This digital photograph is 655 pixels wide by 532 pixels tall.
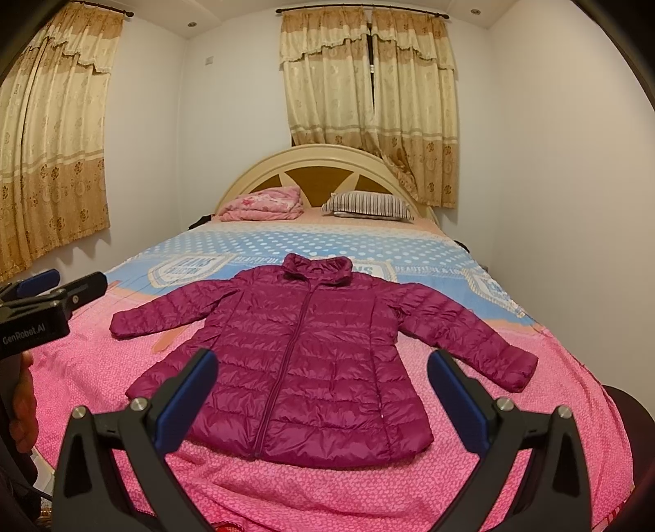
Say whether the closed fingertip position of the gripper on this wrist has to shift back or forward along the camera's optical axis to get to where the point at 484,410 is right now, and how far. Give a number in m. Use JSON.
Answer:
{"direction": "back", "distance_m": 0.065}

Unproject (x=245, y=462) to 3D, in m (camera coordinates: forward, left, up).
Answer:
(0.232, 0.090, -0.220)

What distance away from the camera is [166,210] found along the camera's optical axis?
199.9cm

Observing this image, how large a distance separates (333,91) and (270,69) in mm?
623

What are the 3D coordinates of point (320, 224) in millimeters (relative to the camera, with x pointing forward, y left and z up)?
(1477, 0, 328)

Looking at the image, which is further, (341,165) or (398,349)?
(341,165)

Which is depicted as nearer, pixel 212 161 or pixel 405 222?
pixel 405 222

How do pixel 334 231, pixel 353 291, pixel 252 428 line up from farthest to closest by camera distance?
pixel 334 231, pixel 353 291, pixel 252 428

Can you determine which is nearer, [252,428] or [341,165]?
[252,428]

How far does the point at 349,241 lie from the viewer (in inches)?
44.83

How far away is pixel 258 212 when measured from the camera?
1603 millimetres

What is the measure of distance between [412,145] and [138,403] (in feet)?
6.787

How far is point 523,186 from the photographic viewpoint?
1.248m

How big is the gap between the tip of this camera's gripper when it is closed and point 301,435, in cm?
19.7

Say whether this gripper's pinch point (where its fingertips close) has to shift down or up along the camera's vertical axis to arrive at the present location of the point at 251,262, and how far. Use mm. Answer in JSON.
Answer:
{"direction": "up", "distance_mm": 96}

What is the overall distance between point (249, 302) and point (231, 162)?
74.77 inches

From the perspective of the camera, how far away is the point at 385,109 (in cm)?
158.1

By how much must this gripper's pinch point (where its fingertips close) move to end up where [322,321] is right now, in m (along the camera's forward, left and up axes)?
(0.372, -0.004, -0.048)

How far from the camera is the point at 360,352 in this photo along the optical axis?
0.405 metres

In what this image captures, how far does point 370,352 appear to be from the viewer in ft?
1.354

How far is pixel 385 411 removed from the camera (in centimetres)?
28.7

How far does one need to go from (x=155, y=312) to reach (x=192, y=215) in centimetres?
203.9

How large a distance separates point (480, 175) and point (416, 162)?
595mm

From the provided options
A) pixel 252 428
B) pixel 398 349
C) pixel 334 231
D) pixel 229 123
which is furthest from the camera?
pixel 229 123

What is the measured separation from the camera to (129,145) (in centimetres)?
136.3

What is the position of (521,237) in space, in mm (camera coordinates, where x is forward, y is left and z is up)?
(1352, -1446, 297)

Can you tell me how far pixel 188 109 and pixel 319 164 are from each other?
4.860 ft
